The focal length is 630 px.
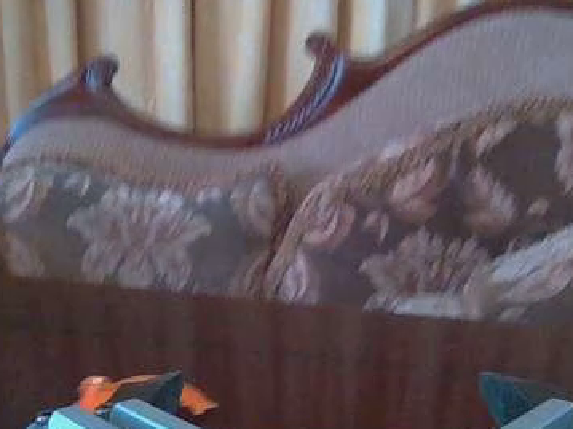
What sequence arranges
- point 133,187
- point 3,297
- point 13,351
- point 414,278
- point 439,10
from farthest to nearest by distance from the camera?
1. point 439,10
2. point 133,187
3. point 414,278
4. point 3,297
5. point 13,351

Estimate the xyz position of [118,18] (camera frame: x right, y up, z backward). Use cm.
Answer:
(-56.3, 66.1, -214.5)

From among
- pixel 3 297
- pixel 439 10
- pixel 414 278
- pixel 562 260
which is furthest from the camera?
pixel 439 10

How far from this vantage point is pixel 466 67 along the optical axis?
1.451 meters

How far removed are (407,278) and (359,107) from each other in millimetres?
481

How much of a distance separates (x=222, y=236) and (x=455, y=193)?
0.516m

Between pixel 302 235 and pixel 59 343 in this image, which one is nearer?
pixel 59 343

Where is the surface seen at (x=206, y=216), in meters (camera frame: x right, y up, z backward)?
(-0.179, -0.005, -1.422)

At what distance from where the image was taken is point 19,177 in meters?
1.448

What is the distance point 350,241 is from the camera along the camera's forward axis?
1310 millimetres

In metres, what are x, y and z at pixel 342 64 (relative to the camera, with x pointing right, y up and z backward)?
(0.139, 0.369, -1.554)

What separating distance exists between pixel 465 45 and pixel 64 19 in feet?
4.534

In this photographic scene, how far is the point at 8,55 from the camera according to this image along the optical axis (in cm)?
223.1

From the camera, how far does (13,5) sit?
2173 mm

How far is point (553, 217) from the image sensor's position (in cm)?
123.4

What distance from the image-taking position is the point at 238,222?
4.650ft

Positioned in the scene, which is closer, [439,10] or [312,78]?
[312,78]

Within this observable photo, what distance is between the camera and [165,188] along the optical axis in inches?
58.36

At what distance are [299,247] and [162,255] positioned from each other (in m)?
0.312

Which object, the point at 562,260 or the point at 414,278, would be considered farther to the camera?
the point at 414,278

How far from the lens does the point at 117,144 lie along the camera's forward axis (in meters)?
1.619

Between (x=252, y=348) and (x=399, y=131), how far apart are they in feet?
3.849

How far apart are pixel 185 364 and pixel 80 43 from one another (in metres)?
2.055
